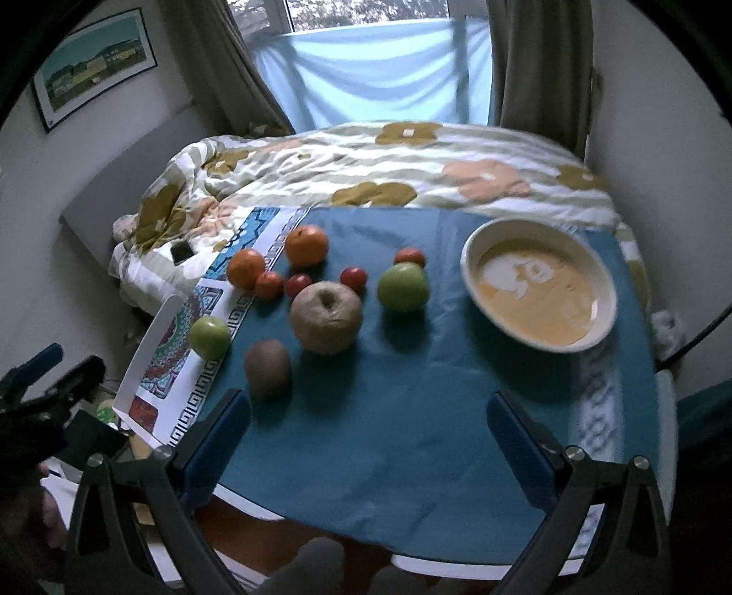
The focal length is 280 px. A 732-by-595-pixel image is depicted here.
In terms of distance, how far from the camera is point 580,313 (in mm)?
256

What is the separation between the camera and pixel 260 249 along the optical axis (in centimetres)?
41.4

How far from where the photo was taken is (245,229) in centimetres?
45.8

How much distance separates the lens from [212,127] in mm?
1272

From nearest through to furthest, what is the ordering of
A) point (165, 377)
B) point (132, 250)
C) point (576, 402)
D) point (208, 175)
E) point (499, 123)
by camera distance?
1. point (576, 402)
2. point (165, 377)
3. point (132, 250)
4. point (208, 175)
5. point (499, 123)

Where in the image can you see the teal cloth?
[366,435]

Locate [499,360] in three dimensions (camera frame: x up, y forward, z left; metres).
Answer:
(-0.047, 0.253, -0.132)

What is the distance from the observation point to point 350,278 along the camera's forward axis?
0.318 meters

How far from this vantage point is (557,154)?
836 millimetres

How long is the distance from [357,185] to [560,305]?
72.4cm

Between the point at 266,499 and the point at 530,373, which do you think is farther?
the point at 530,373

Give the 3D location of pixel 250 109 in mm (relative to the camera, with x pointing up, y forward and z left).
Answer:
(1249, 1279, 716)

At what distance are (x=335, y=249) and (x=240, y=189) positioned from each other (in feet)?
2.826

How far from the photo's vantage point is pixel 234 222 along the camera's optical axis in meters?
0.848

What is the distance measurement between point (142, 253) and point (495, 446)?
3.926 ft

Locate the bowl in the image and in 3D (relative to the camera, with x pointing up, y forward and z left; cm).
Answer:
[540, 284], at (3.4, 29.0, -20.9)

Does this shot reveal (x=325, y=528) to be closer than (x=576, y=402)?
Yes

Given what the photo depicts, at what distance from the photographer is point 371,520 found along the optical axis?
187mm

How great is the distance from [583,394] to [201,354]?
42.1 centimetres
